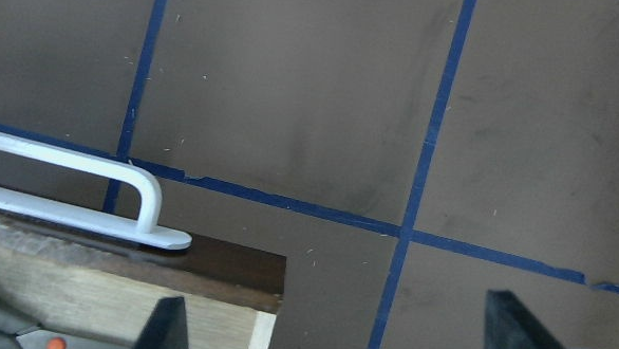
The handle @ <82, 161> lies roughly sixteen centimetres from the fingertips.
